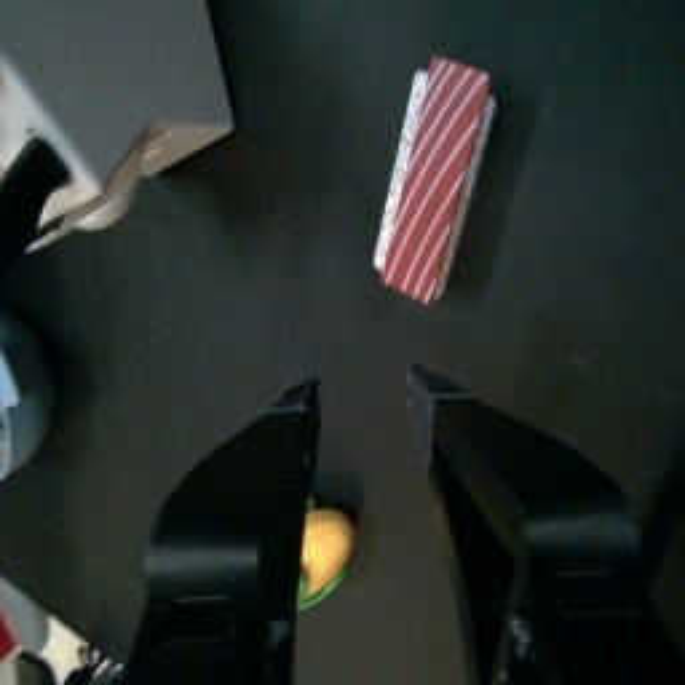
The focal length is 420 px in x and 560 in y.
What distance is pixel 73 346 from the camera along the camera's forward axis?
358mm

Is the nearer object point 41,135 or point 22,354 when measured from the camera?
point 41,135

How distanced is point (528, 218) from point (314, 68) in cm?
12.3

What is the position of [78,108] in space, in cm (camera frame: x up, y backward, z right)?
(6.6, -15.9, -10.1)

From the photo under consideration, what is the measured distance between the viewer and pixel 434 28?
0.193 metres

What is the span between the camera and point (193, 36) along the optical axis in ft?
0.711

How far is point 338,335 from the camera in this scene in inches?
9.90

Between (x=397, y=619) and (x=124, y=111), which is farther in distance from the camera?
(x=397, y=619)

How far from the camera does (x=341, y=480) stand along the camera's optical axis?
275 millimetres

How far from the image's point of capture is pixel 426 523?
0.840 feet

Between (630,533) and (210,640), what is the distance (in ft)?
0.233

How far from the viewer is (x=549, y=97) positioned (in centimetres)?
18.2

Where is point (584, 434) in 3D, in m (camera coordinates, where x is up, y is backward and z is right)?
(-0.035, -0.208, 0.120)

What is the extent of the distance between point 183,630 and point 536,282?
18.7 centimetres

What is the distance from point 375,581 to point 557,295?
18.0 centimetres

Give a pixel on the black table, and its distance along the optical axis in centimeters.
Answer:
(573, 322), 19.9 centimeters

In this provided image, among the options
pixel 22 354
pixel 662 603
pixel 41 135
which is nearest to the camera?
pixel 41 135

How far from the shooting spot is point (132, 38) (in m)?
0.184
